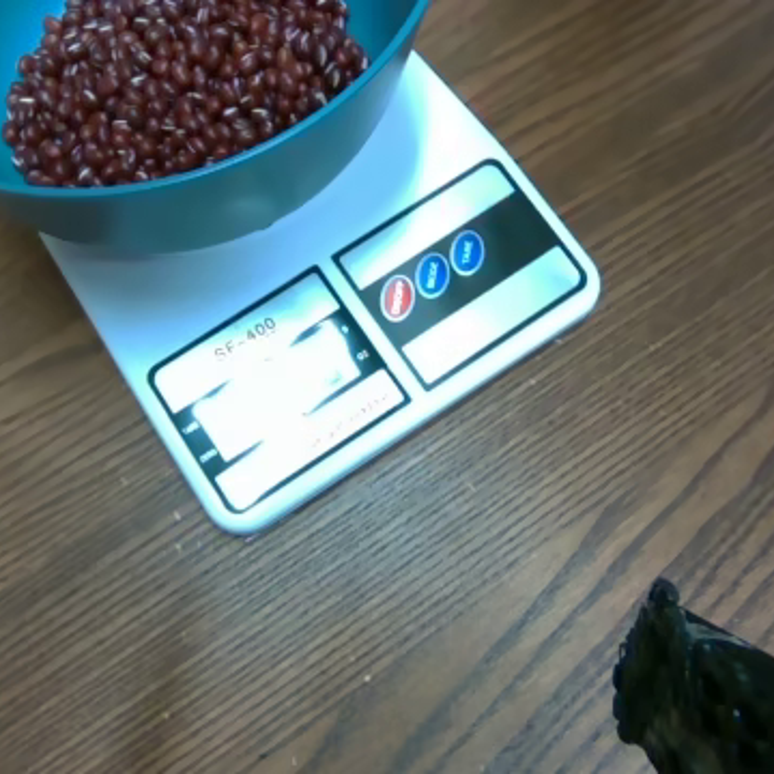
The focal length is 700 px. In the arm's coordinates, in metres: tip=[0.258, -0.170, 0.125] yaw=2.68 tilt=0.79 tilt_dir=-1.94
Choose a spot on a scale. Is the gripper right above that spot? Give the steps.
Scale: at (373, 353)
Where the gripper would land: (337, 634)
Offset right in the image ~ 0.013 m
Offset up in the image ~ 0.087 m
Image right, in the arm's axes = (cos(yaw), sin(yaw)) = (cos(2.68), sin(2.68)) = (-0.895, 0.445)
Image up, in the arm's axes = (-sin(yaw), cos(yaw)) = (-0.445, -0.895)
Move = offset right * image right + offset up * image up = 0.013 * (-0.895, 0.445) + 0.087 * (-0.445, -0.895) = (-0.050, -0.072) m
Goal = tip + move = (0.258, -0.170) + (-0.050, -0.072) = (0.208, -0.242) m
Distance to move = sqrt((-0.050)**2 + (-0.072)**2) = 0.088 m
Lined up (within 0.02 m)? 0.088 >= 0.02, so no
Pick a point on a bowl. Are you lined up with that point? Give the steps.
Bowl: at (162, 194)
Where the gripper would land: (337, 634)
Offset right in the image ~ -0.035 m
Offset up in the image ~ 0.093 m
Image right, in the arm's axes = (cos(yaw), sin(yaw)) = (cos(2.68), sin(2.68)) = (-0.895, 0.445)
Image up, in the arm's axes = (-sin(yaw), cos(yaw)) = (-0.445, -0.895)
Move = offset right * image right + offset up * image up = -0.035 * (-0.895, 0.445) + 0.093 * (-0.445, -0.895) = (-0.010, -0.099) m
Goal = tip + move = (0.258, -0.170) + (-0.010, -0.099) = (0.248, -0.269) m
Distance to move = sqrt((-0.010)**2 + (-0.099)**2) = 0.100 m
Lined up (within 0.02 m)? 0.100 >= 0.02, so no
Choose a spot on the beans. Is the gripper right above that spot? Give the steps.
Beans: at (188, 80)
Where the gripper would land: (337, 634)
Offset right in the image ~ -0.045 m
Offset up in the image ~ 0.166 m
Image right, in the arm's axes = (cos(yaw), sin(yaw)) = (cos(2.68), sin(2.68)) = (-0.895, 0.445)
Image up, in the arm's axes = (-sin(yaw), cos(yaw)) = (-0.445, -0.895)
Move = offset right * image right + offset up * image up = -0.045 * (-0.895, 0.445) + 0.166 * (-0.445, -0.895) = (-0.034, -0.169) m
Goal = tip + move = (0.258, -0.170) + (-0.034, -0.169) = (0.224, -0.339) m
Distance to move = sqrt((-0.034)**2 + (-0.169)**2) = 0.172 m
Lined up (within 0.02 m)? 0.172 >= 0.02, so no
